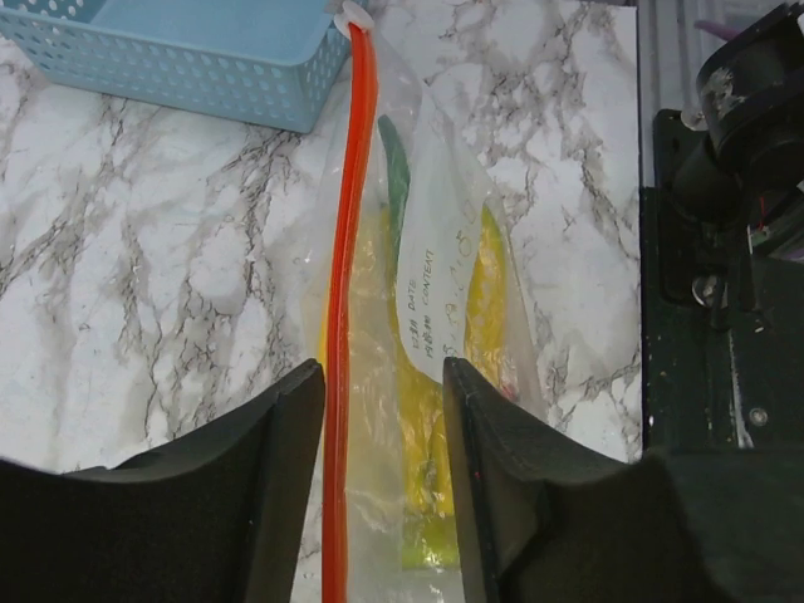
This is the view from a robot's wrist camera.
In a depth image where larger numbers mean farther from the camera, which would have the larger value, the red zip strip seen at [344, 264] or the banana seen at [484, 295]?
(A) the banana (B) the red zip strip
A
Trimming a strip off just one side edge, which side, right or left, would you crop to cut out the red zip strip seen at [344, 264] but keep the banana seen at [484, 295]?
(A) left (B) right
A
To guide a person at the camera from the banana seen at [484, 295] to the red zip strip seen at [344, 264], do I say go right or left?
(A) left (B) right
A
If the red zip strip seen at [344, 264] were perfectly sharp in this shot, would any blur on the banana seen at [484, 295] come from it being behind the focus or in front of the focus?
(A) behind the focus (B) in front of the focus
A
